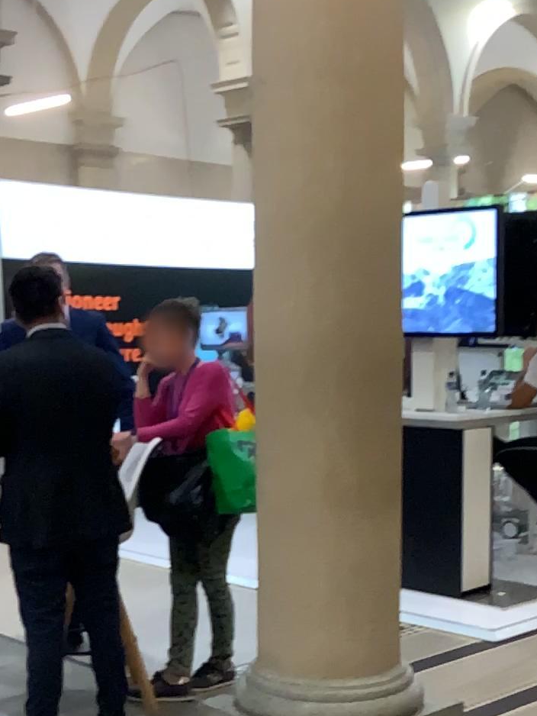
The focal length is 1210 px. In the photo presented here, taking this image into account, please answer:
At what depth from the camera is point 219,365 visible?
491 centimetres

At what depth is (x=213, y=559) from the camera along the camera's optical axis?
15.8 ft

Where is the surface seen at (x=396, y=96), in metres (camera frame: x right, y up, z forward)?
(0.43, 0.87, 4.19)

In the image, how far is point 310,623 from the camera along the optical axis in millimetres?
4161

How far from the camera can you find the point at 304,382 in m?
4.12

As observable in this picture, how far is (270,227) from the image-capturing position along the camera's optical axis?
418 cm

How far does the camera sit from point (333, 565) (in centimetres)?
414

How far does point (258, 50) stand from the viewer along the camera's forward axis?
4.19m

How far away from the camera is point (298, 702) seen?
4.22 meters

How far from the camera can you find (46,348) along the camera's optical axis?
400 cm

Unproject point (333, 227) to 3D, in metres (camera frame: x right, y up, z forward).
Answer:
(0.22, 0.43, 4.08)
